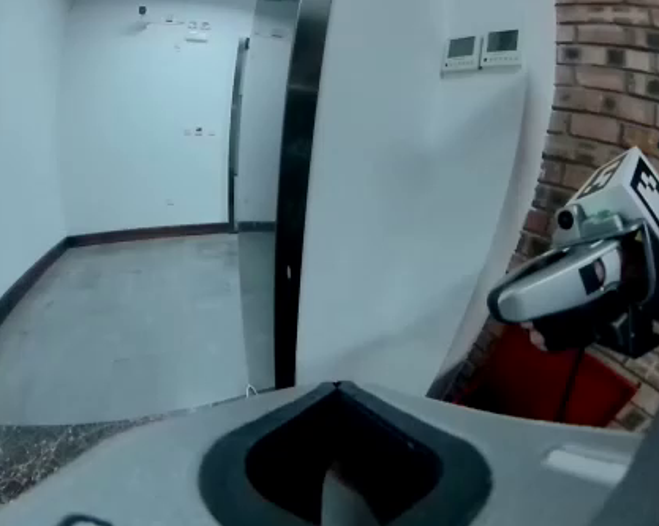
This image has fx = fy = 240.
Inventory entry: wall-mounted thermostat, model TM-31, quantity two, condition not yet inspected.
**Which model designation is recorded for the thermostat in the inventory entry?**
The recorded model designation is TM-31.

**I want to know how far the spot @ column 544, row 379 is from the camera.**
437 millimetres

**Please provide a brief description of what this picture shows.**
The picture shows an empty room with pale walls and a light floor seen through an opening, beside a white wall section with two control panels, a brick wall, and a handheld device bearing black-and-white markers at the right.

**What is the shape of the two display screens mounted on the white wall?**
Rectangular

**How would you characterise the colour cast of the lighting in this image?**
The lighting has a cool, bluish cast.

